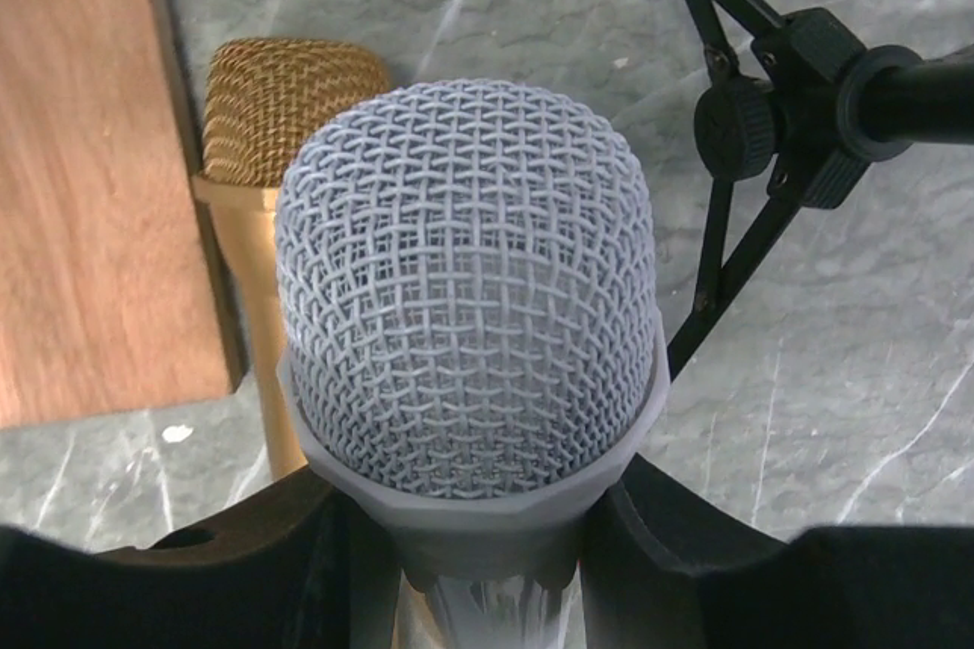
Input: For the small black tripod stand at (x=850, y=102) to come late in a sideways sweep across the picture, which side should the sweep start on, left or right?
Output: left
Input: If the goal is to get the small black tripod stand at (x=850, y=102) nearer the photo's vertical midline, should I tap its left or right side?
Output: right
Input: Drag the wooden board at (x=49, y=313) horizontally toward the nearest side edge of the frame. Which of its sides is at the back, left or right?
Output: right
